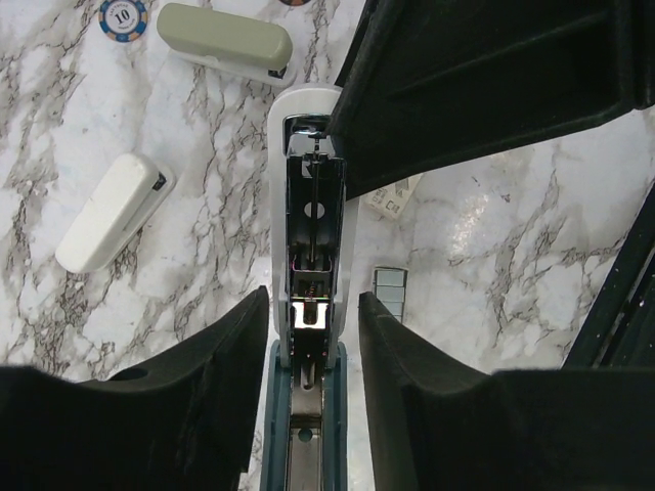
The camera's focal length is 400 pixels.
What's the 3D distance the surface at column 336, row 72 to the surface at column 23, row 187?
=> 281 mm.
Judging from the image, how far is the surface at column 416, row 67 from the surface at column 268, row 227?
=> 252 mm.
Range to the surface at column 268, row 227?
=> 336 mm.
